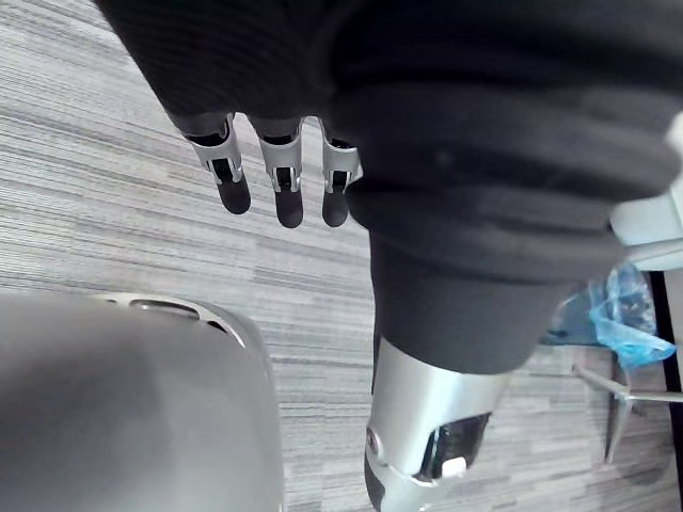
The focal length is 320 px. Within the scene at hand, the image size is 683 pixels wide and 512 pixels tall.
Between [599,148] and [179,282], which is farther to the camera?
[179,282]

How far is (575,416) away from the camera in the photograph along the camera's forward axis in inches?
39.76

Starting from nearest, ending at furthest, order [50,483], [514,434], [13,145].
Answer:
[50,483], [13,145], [514,434]

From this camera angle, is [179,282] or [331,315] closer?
[179,282]

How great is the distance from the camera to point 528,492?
2.789 ft

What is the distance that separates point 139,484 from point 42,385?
60 millimetres

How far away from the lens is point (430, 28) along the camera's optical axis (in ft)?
0.13

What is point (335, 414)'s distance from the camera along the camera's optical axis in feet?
2.07

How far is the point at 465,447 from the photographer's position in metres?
0.09

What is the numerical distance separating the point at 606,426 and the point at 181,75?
1.48 m

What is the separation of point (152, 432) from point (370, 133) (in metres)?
0.17

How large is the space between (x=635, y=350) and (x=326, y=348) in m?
0.73

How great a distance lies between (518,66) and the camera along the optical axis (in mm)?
40

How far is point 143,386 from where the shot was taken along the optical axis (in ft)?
0.55

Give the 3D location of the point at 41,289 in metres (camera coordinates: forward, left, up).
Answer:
(0.453, 0.436, -0.034)

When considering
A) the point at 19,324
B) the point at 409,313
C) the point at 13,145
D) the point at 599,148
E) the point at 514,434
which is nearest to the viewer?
the point at 599,148

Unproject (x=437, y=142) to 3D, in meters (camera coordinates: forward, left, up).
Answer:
(0.048, -0.013, 0.018)

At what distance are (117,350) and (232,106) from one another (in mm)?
158

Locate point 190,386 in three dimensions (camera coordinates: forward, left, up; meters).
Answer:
(0.187, 0.093, -0.070)

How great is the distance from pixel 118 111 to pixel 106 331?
52.6cm

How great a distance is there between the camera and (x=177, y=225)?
1.810 ft

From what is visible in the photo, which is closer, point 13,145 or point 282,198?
point 282,198

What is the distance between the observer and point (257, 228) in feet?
2.04
